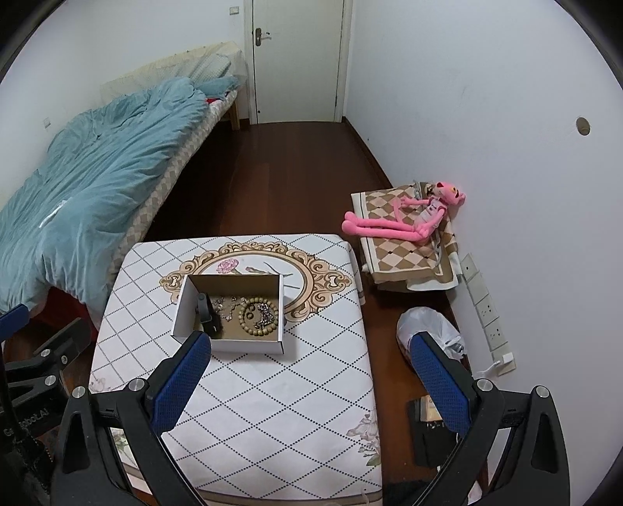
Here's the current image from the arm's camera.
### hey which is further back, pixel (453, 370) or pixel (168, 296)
pixel (168, 296)

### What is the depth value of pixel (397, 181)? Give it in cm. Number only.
125.3

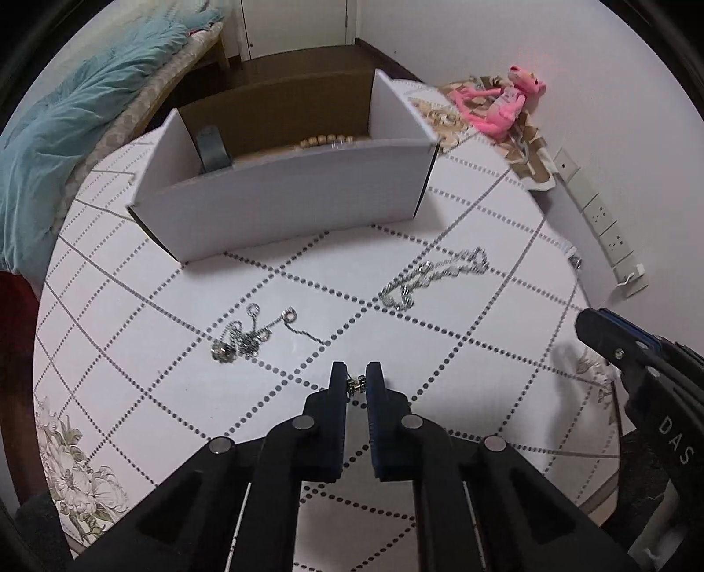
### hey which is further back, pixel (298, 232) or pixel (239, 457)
pixel (298, 232)

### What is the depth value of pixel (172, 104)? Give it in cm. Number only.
97.2

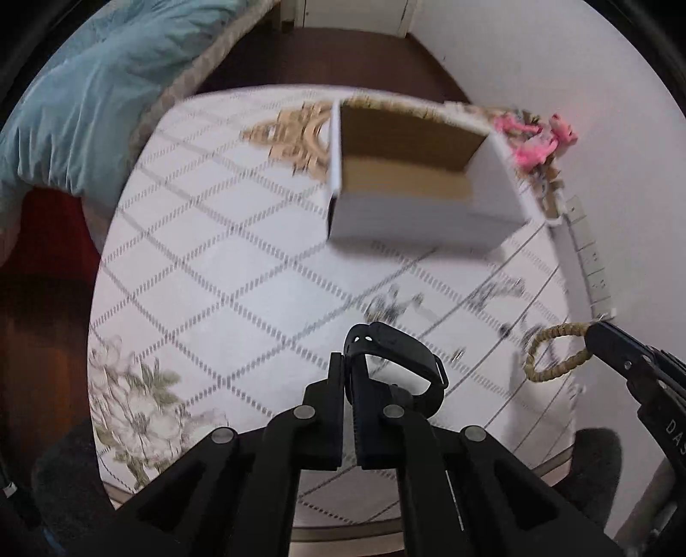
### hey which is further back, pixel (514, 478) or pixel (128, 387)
pixel (128, 387)

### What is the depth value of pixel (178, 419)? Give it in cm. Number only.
18.4

